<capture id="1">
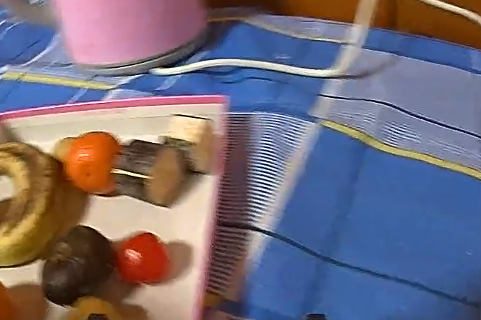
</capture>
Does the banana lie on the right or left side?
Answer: Left
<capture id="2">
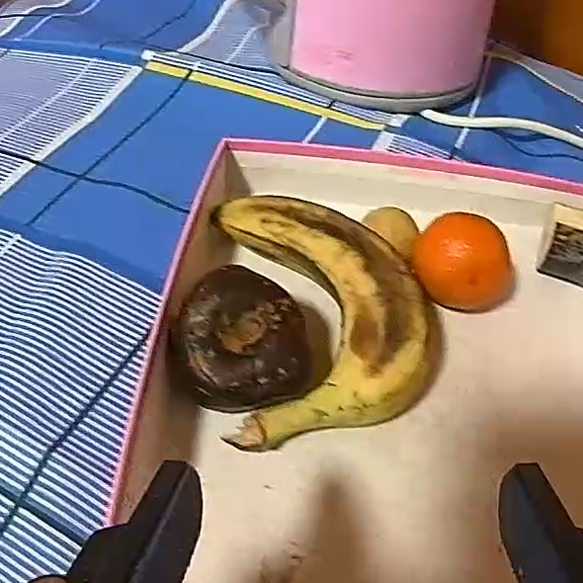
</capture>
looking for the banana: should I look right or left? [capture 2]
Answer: Right
